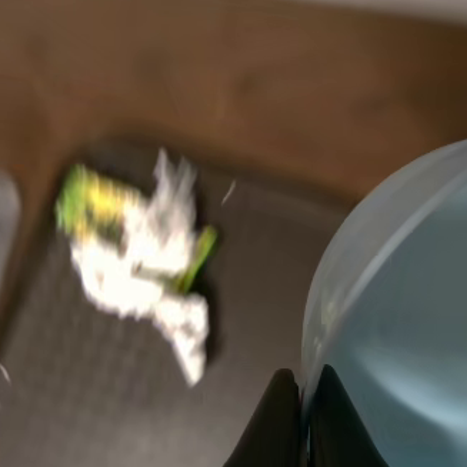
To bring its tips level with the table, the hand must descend 0.28 meters.
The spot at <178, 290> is 0.02 meters above the table.
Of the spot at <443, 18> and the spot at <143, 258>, the spot at <143, 258> is higher.
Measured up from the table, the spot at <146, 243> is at 0.04 meters.
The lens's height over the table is 0.37 meters.
